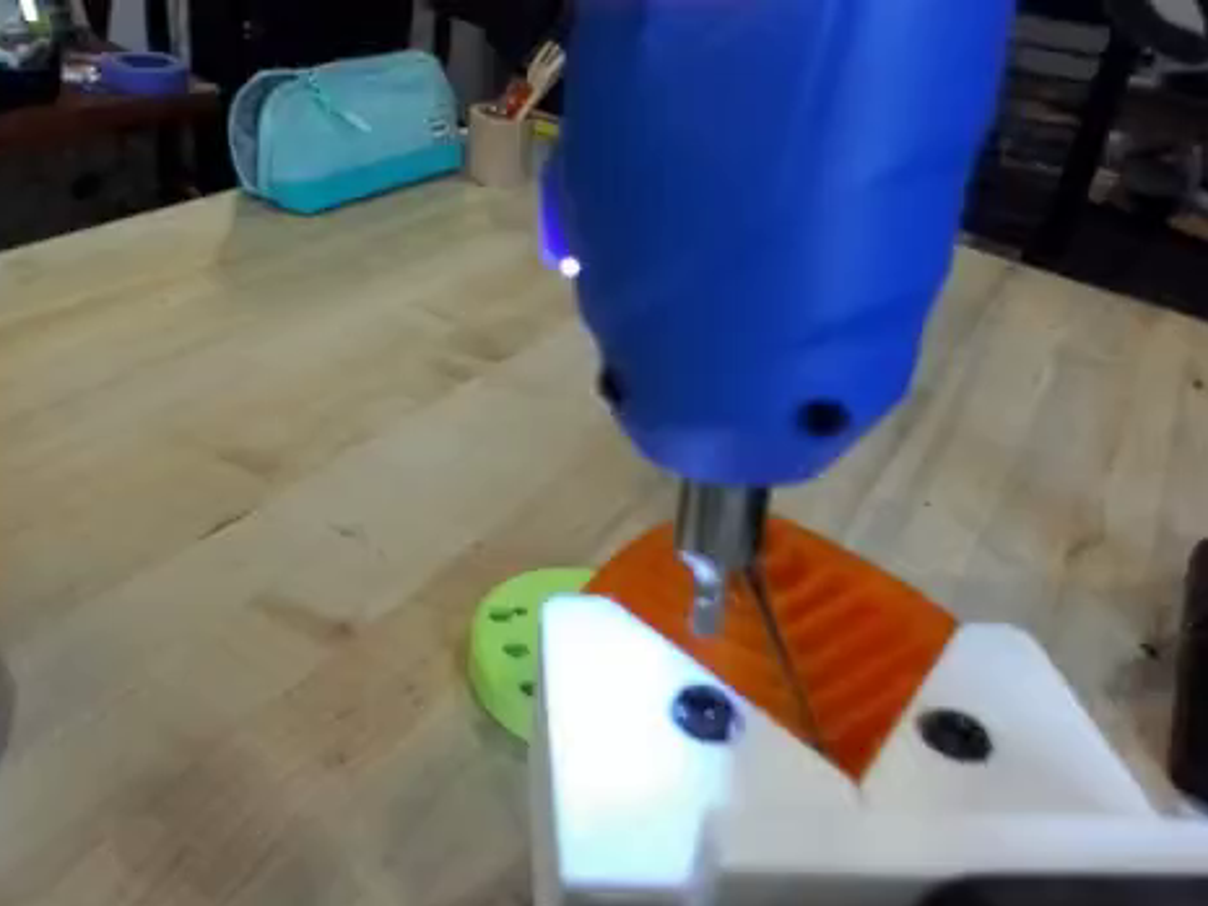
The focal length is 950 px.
What would you say the width of the teal pouch at (346, 125) is? Measure in millimetres. No need to be exact.
Answer: 111 mm
